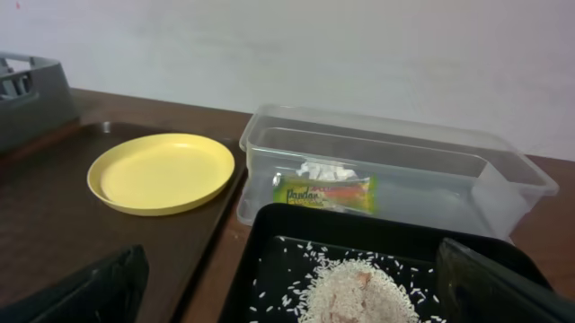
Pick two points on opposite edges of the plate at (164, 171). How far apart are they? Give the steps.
Actual size ≈ 17.7 cm
Opposite edges: (88, 174), (231, 174)
Apparent size = 231 − 88 = 143 px
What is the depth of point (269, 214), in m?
0.309
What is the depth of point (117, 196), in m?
0.352
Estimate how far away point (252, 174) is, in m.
0.328
